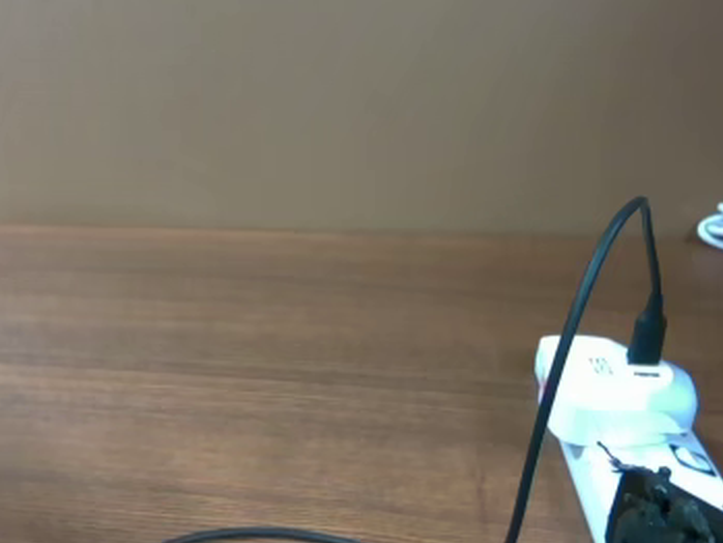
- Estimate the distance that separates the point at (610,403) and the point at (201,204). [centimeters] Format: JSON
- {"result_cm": 41.6}
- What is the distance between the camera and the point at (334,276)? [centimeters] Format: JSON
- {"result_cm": 55.9}
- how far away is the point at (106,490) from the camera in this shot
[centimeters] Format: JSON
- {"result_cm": 33.7}
